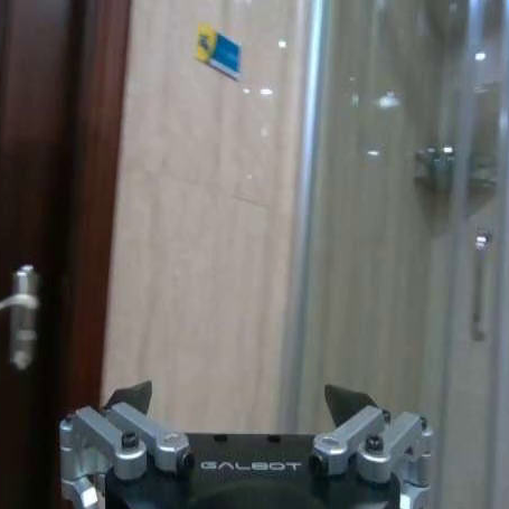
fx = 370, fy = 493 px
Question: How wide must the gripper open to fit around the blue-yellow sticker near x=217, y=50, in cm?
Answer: 6.7

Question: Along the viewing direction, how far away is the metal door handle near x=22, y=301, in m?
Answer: 0.667

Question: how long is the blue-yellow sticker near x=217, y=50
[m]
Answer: 0.105

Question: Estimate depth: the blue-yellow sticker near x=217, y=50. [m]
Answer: 0.805

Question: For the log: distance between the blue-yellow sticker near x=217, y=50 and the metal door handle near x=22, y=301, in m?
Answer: 0.557

